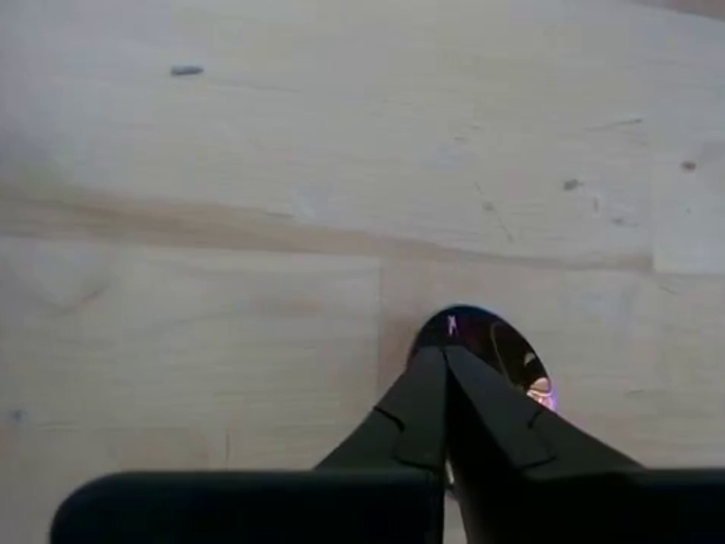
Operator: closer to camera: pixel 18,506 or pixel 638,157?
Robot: pixel 18,506
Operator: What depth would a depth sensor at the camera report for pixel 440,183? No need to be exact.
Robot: around 141 millimetres
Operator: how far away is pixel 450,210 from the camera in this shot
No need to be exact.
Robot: around 141 millimetres
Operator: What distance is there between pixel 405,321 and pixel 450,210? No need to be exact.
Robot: around 35 millimetres
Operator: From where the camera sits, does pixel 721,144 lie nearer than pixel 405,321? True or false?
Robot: false
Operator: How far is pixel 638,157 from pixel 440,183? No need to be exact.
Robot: around 69 millimetres
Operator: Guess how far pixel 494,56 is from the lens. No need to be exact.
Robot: around 148 millimetres
